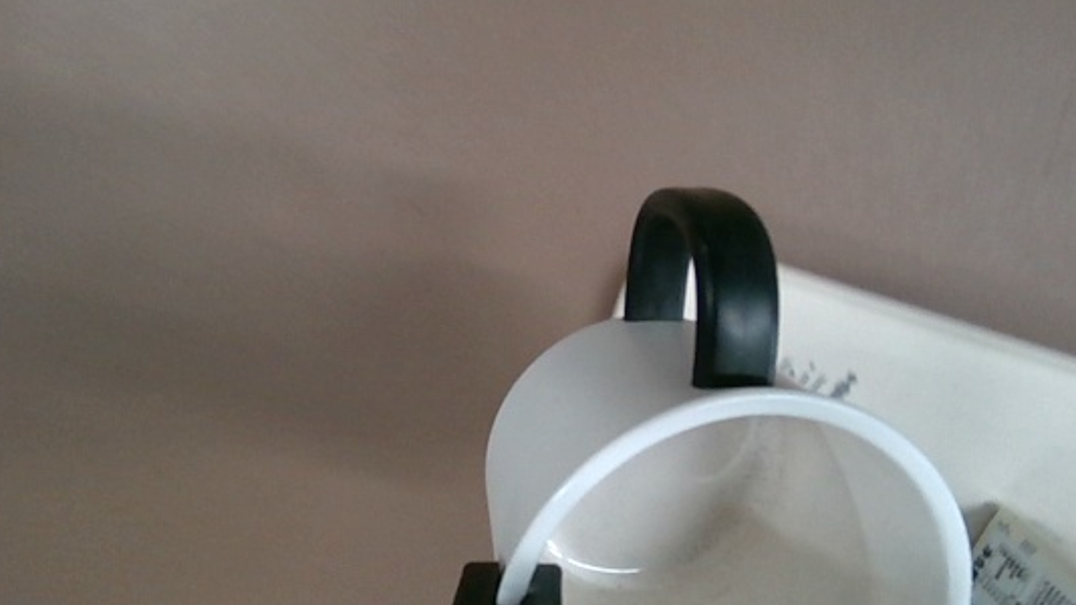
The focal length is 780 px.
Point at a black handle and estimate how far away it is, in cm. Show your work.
Position in the image: (706, 285)
Opposite edges: (701, 188), (701, 388)
Apparent size = 388 - 188 = 200 px
Actual size ≈ 3.9 cm
Distance = focal length * actual size / apparent size = 780 * 3.9 / 200 = 15.2 cm
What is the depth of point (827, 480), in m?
0.184
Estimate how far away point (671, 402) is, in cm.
13.9
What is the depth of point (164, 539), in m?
0.367
